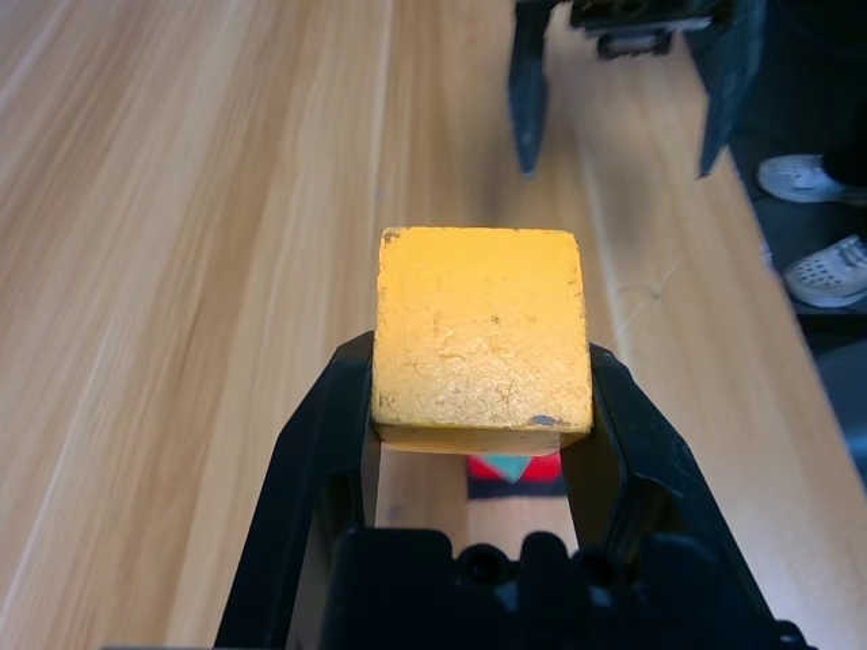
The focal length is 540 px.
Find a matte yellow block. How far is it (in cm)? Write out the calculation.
Position in the image: (480, 336)
Edge pixels: (375, 339), (589, 343)
Size in the image = sqrt((589 - 375)**2 + (343 - 339)**2) = 214 px
Real size ~ 3.9 cm
Distance from the camera = focal length * real size / size in the image = 540 * 3.9 / 214 = 9.8 cm
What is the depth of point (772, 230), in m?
1.19
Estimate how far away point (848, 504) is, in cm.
22.9
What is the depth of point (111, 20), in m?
0.57
